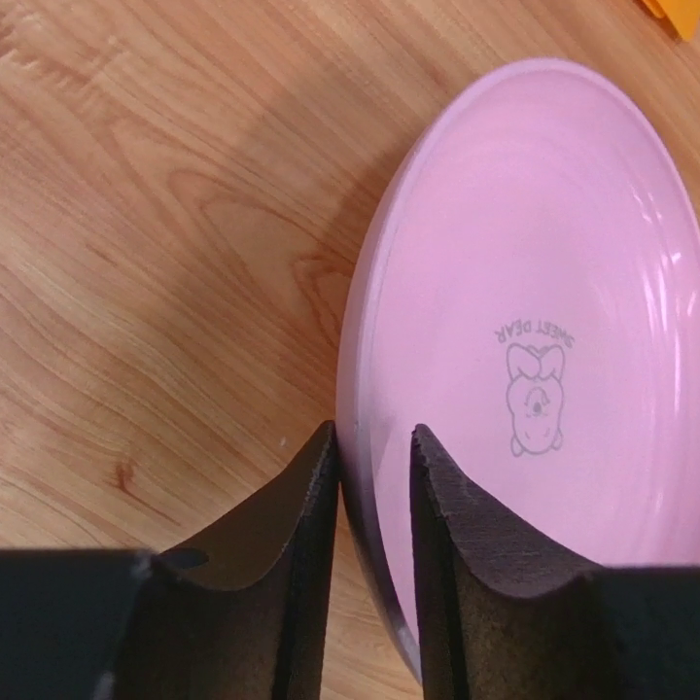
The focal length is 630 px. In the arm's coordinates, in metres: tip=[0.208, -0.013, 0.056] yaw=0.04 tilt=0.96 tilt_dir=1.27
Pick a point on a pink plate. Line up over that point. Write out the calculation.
Pink plate: at (543, 322)
Going straight down, the gripper lands at: (302, 416)
Offset right in the image ≈ 0.076 m
Offset up in the image ≈ 0.031 m
Image right, in the arm's axes = (cos(yaw), sin(yaw)) = (cos(0.04), sin(0.04)) = (0.999, 0.040)
Image up, in the arm's axes = (-sin(yaw), cos(yaw)) = (-0.040, 0.999)
Move = offset right × image right + offset up × image up = 0.076 × (0.999, 0.040) + 0.031 × (-0.040, 0.999) = (0.075, 0.034) m
Goal = tip + move = (0.208, -0.013) + (0.075, 0.034) = (0.283, 0.021) m
Length of the move = √(0.075² + 0.034²) = 0.082 m
Already lined up (within 0.02 m)? 0.082 ≥ 0.02, so no
